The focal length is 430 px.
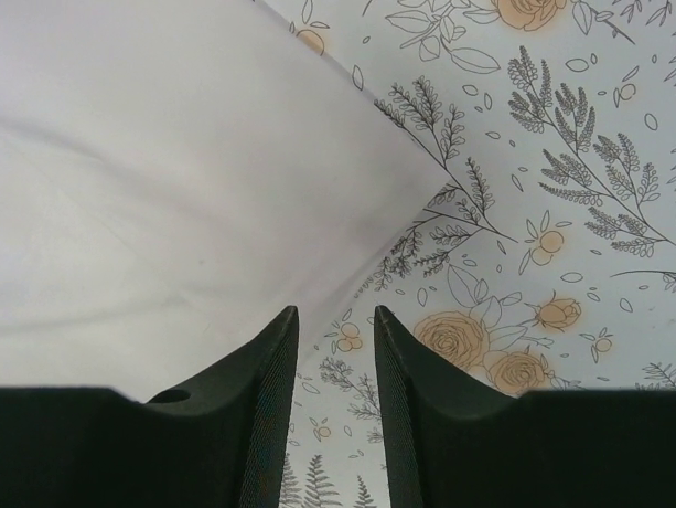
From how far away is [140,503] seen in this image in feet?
0.132

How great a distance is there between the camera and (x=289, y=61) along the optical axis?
7.23 inches

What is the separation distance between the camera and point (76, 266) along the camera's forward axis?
0.763ft

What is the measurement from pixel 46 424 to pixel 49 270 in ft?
0.803

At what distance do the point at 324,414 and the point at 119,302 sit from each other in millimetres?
132

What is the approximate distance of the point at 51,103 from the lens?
0.201m

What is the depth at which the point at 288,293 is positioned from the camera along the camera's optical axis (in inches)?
8.83

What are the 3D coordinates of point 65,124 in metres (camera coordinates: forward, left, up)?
(0.204, 0.129, 0.061)

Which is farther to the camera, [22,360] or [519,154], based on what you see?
[22,360]

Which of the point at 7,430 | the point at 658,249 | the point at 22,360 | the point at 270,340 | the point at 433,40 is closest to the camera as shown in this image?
the point at 7,430

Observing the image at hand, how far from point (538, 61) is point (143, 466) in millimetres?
193

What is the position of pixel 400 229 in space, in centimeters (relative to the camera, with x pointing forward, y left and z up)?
(20.5, -3.0, 1.2)

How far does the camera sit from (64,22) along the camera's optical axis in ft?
0.615

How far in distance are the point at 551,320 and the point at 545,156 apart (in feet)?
0.269

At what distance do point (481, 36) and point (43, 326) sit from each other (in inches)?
10.79

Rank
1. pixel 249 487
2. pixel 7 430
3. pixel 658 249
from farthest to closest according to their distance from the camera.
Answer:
pixel 658 249 → pixel 249 487 → pixel 7 430

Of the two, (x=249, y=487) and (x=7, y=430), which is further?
(x=249, y=487)

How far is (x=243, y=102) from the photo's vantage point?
19.2 cm

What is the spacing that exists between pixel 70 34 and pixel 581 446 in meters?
0.236

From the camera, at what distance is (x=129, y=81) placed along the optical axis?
0.194 metres

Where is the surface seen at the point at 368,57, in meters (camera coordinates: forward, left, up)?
(0.180, -0.013, 0.081)

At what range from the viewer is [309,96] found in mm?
188

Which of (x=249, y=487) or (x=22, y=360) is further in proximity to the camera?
(x=22, y=360)
